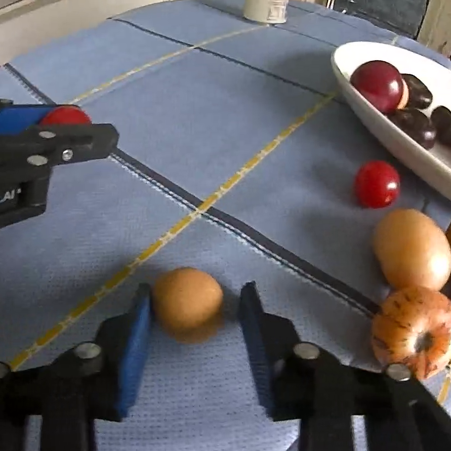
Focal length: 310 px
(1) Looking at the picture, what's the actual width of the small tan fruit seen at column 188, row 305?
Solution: Approximately 25 mm.
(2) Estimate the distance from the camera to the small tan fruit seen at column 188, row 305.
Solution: Approximately 103 mm.
